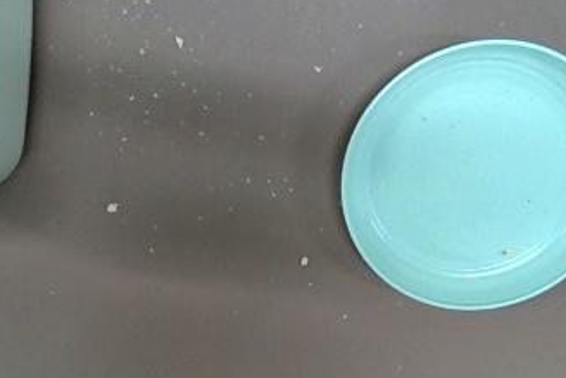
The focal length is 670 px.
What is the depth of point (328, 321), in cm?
53.5
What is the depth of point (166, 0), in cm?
45.6
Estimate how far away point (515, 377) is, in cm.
54.6
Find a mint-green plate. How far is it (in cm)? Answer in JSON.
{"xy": [485, 164], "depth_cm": 48.3}
